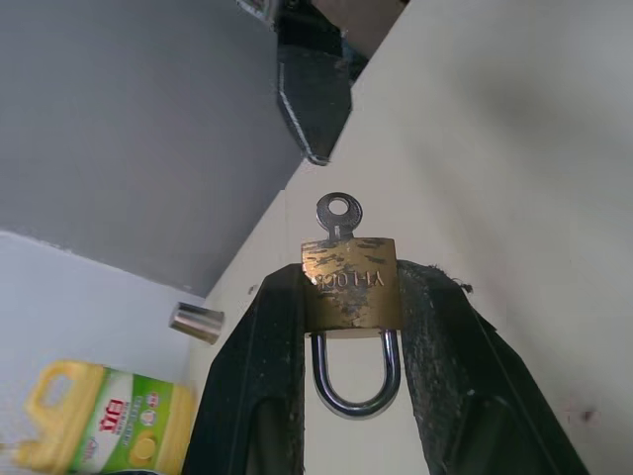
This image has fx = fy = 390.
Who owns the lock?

Can't tell from the photo.

I need to know which is nearer the camera, the brass padlock located at <349, 283> or point <437, 368>.

The nearer one is point <437, 368>.

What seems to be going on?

A gripper is holding a padlock with its key inserted, perhaps to lock or unlock it.

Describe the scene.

Two dark gripper fingers hold a worn brass padlock with a key in it, above a pale surface. Another dark, pointed piece reaches in from the top. A yellow jug with a green label and a small metallic cylinder are off to the left.

